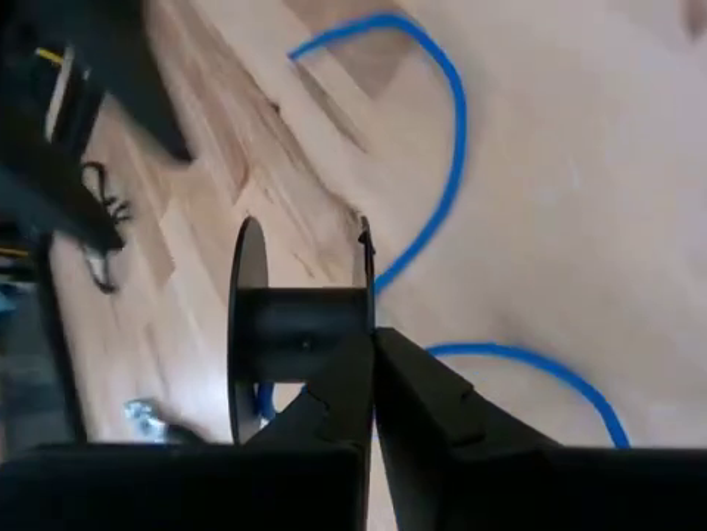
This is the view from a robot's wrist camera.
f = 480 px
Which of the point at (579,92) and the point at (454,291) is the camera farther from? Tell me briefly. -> The point at (454,291), by depth.
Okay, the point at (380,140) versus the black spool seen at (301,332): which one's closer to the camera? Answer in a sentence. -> The black spool seen at (301,332) sits closer.
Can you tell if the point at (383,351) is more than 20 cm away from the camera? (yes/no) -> No.
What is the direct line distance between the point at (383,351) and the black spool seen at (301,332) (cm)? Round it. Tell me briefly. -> approx 4 cm
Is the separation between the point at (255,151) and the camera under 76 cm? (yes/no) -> Yes.
